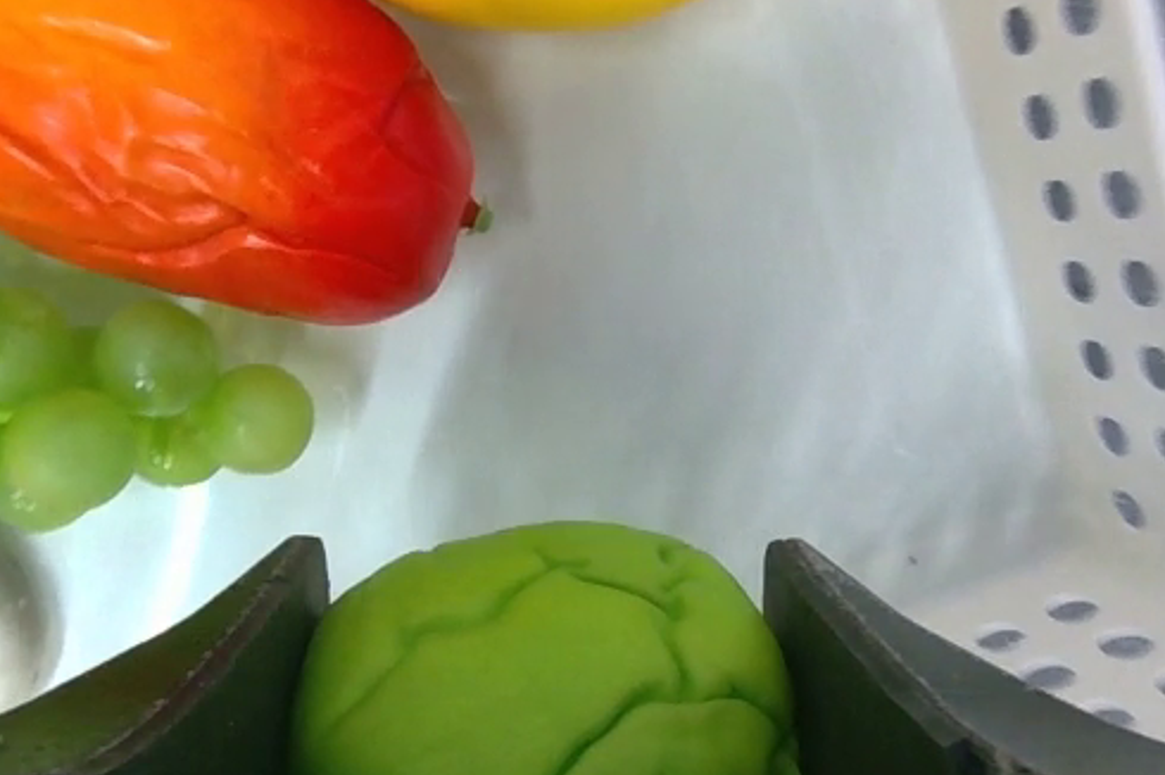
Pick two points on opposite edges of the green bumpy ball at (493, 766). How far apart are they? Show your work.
Real size ≈ 5.4 cm
Opposite edges: (293, 766), (795, 766)
Size in pixels = 795 − 293 = 502 px
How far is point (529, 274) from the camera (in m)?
0.189
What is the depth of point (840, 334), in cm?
19.9
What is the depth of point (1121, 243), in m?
0.166
